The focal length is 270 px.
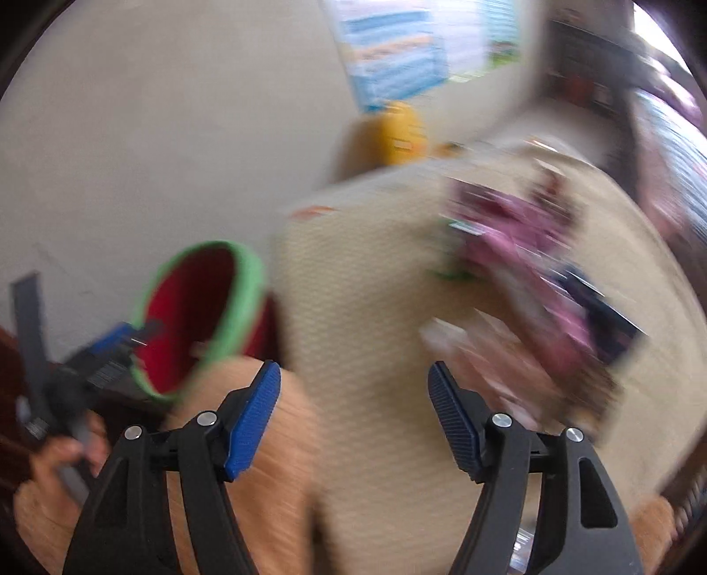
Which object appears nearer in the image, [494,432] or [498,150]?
[494,432]

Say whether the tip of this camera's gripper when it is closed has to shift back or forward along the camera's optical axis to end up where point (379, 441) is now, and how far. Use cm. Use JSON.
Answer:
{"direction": "forward", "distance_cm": 7.5}

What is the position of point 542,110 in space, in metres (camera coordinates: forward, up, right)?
(1.160, 1.260, 1.271)

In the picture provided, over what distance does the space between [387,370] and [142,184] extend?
52.3 cm

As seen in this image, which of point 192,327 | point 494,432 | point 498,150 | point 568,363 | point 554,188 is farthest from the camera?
point 192,327

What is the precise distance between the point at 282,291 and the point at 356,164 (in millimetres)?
536

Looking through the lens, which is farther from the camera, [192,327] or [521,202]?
[192,327]

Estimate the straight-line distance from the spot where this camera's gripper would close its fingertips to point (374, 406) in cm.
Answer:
10.9

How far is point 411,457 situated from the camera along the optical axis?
0.627 feet

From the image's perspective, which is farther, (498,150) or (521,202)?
(498,150)

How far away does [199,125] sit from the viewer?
1.225ft

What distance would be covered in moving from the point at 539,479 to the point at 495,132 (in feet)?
4.85

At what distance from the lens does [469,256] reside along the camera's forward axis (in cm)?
22.8

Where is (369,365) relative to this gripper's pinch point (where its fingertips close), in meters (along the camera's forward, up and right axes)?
(0.111, -0.024, 0.013)

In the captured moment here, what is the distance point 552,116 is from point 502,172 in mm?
1688

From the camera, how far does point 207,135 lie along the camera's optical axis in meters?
0.40

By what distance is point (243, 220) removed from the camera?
572 mm

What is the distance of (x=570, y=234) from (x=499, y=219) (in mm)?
106

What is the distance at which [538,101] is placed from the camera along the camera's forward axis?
1220 mm

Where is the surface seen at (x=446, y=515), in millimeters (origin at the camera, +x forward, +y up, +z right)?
(157, -175, 74)

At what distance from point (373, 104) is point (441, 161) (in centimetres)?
39.8

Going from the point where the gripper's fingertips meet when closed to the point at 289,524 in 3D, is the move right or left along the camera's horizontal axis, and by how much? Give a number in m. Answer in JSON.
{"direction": "left", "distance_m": 0.048}

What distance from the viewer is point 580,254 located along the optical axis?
0.23m

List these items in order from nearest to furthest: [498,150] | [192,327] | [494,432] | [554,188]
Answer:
[494,432] → [554,188] → [498,150] → [192,327]

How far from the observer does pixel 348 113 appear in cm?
57.1

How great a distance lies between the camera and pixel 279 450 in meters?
0.17

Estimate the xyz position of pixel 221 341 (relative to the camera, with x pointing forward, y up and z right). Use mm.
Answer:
(246, -43, -132)
